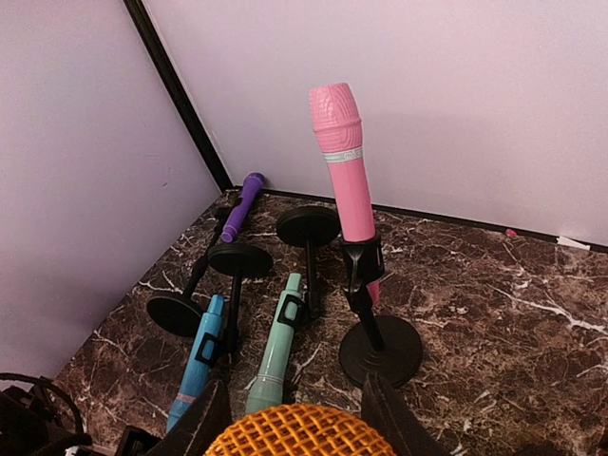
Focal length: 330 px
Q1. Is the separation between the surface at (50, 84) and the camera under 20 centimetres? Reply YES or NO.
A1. NO

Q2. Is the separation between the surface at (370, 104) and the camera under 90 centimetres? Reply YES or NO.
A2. YES

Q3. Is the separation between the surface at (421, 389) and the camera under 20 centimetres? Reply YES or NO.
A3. NO

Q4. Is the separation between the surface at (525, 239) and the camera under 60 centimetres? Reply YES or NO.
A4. YES

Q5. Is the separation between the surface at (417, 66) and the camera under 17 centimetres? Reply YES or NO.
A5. NO

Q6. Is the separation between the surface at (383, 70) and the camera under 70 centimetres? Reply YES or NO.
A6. YES

